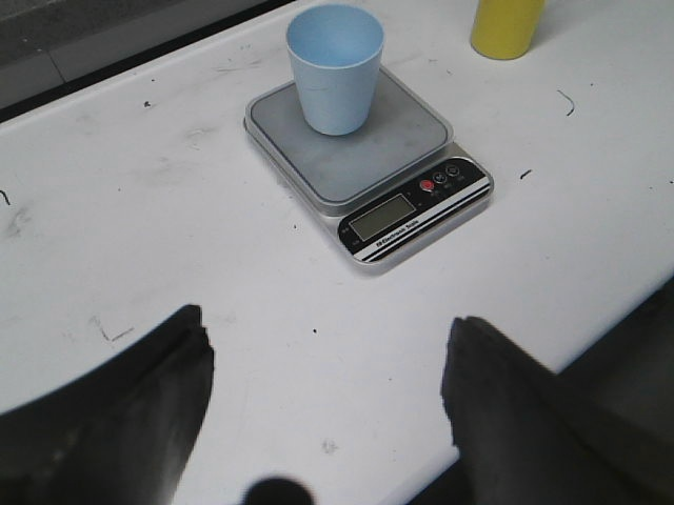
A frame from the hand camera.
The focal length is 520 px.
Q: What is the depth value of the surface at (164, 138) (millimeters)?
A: 499 millimeters
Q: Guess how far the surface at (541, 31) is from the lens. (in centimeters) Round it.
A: 59 centimeters
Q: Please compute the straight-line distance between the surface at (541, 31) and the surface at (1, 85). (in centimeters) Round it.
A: 56 centimeters
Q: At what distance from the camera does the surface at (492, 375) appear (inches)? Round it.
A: 4 inches
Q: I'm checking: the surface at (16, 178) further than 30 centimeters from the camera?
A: yes
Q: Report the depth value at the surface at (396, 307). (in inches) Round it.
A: 16 inches
